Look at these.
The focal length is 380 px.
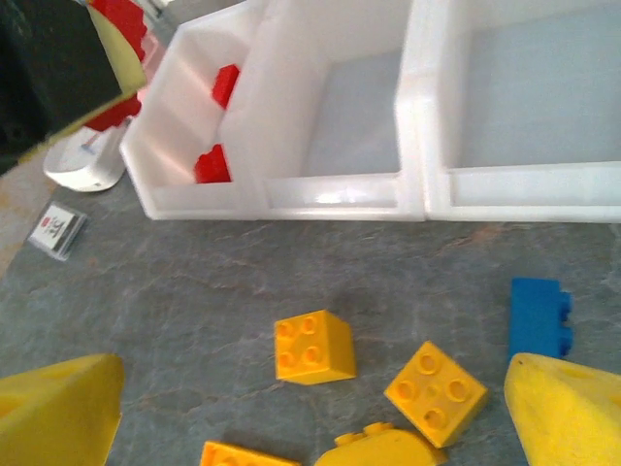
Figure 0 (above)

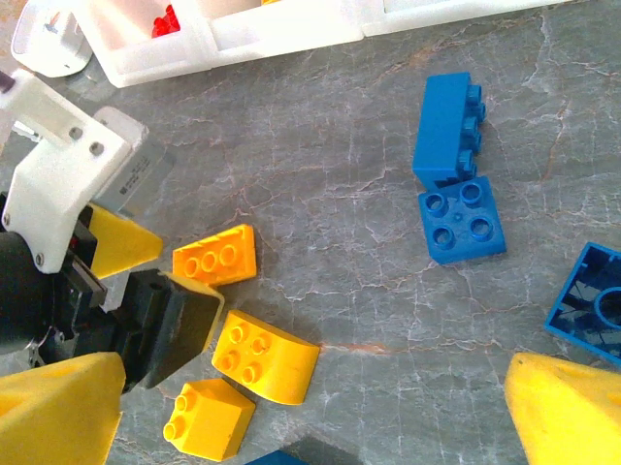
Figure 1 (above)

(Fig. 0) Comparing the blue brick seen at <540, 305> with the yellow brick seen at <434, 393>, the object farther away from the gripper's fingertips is the blue brick.
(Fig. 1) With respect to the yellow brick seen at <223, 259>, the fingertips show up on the right side of the frame.
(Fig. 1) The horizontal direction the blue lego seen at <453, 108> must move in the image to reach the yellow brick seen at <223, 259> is left.
